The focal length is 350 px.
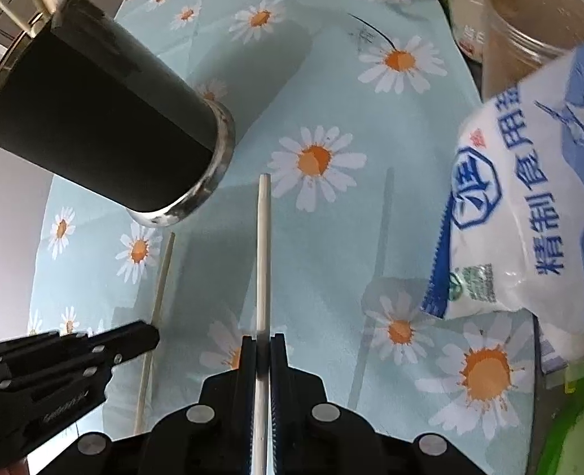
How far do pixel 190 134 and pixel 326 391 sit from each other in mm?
182

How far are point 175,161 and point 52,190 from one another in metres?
0.27

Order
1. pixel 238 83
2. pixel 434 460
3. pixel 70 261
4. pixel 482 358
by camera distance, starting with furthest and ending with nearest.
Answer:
pixel 70 261, pixel 238 83, pixel 482 358, pixel 434 460

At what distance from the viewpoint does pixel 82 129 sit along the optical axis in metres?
0.16

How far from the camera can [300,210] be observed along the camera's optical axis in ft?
0.70

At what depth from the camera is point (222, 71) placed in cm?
28.5

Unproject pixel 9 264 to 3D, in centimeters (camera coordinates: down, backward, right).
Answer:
(9.1, -107.6, -115.4)

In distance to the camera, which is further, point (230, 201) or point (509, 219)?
point (230, 201)

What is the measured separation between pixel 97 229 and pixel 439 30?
34.1 cm

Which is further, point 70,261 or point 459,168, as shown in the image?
point 70,261

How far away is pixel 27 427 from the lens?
3.92 inches

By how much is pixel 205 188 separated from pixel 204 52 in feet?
0.55

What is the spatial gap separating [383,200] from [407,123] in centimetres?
5.4

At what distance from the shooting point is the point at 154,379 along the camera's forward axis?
21.9 centimetres

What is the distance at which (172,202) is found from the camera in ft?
0.80

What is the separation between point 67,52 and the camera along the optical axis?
0.13 m

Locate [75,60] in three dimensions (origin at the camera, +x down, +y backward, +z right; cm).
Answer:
(-9.2, -13.3, -10.6)

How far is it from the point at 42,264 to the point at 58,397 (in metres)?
0.28

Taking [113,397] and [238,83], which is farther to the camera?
[238,83]

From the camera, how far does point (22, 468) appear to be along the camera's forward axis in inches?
4.54

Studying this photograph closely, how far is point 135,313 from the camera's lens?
24.4cm

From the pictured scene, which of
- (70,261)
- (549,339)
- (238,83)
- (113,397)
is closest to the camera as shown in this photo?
(549,339)

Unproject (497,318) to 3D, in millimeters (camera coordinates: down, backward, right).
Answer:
(39, -150, 105)
